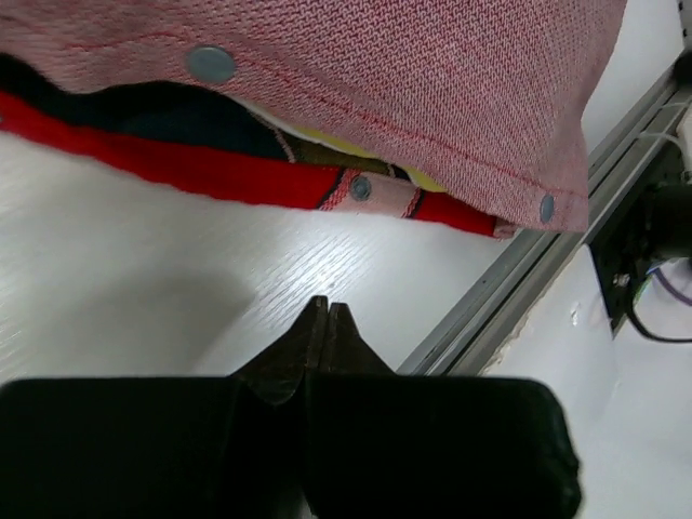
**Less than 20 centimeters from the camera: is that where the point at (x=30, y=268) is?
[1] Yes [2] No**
1

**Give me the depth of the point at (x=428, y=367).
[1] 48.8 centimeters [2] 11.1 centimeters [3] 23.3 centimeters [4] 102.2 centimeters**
3

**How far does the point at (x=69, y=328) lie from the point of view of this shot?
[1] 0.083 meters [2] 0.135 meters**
2

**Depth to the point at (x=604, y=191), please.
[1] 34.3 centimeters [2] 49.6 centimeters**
1

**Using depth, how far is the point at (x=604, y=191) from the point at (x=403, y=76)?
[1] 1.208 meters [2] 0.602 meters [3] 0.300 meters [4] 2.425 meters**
3

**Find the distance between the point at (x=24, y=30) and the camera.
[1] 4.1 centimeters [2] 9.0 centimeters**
2

